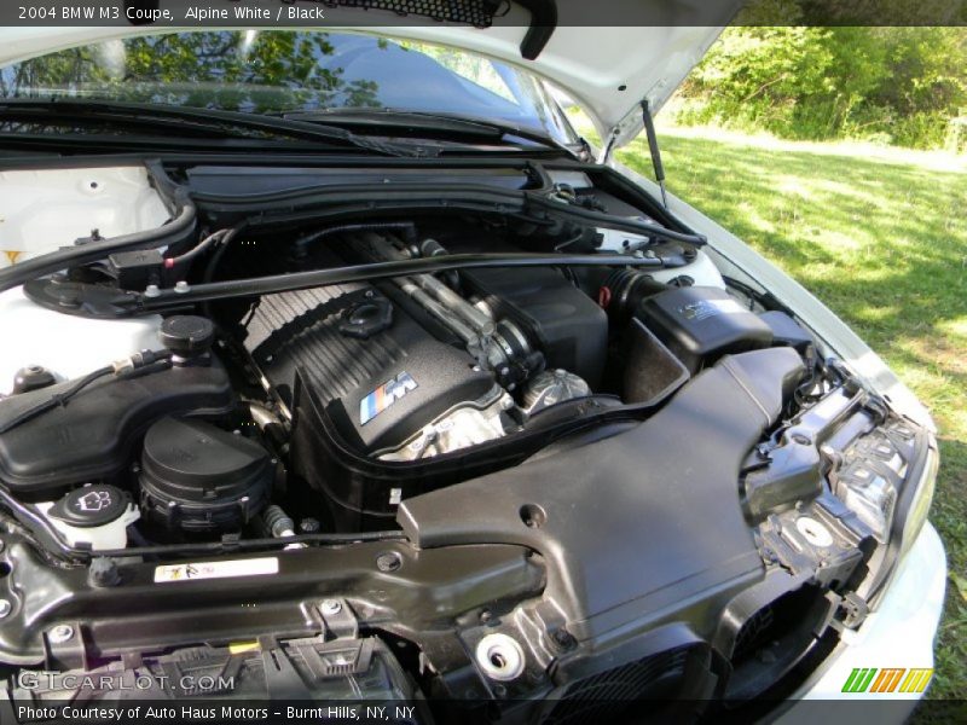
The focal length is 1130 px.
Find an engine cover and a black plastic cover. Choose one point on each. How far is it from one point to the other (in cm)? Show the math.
Engine cover: at (364, 363), depth ≈ 189.0 cm
Black plastic cover: at (630, 504), depth ≈ 165.0 cm
Gap across the image ≈ 46.1 cm
Depth gap = 189.0 − 165.0 = 24.0 cm
Distance = √(gap across the image² + depth gap²) = √(46.1² + 24.0²) = 52.0 cm
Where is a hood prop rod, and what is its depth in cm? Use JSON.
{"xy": [654, 150], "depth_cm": 265.6}
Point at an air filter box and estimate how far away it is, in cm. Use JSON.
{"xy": [702, 324], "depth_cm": 205.5}
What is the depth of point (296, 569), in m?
1.524
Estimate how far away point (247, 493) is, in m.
1.622
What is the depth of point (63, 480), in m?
1.584
